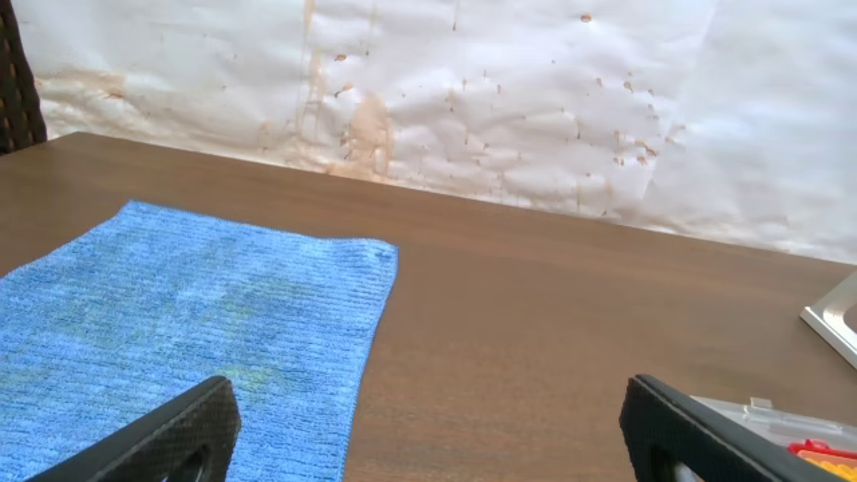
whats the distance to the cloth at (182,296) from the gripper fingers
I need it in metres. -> 0.329
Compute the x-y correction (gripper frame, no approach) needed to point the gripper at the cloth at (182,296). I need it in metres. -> 0.212 left, then 0.127 down
